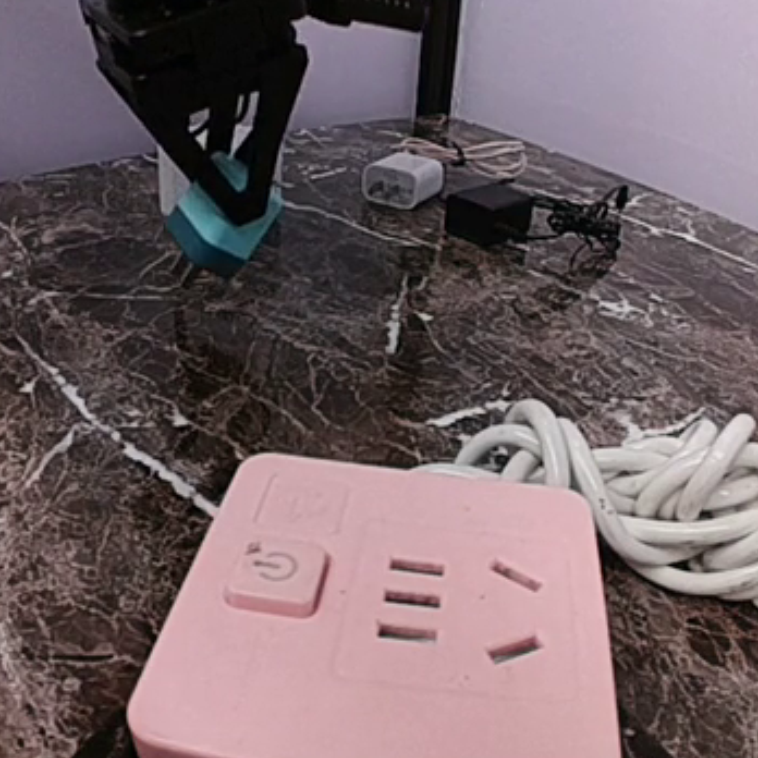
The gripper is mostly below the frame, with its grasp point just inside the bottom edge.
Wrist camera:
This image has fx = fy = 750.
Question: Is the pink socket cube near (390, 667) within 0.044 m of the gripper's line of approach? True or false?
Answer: true

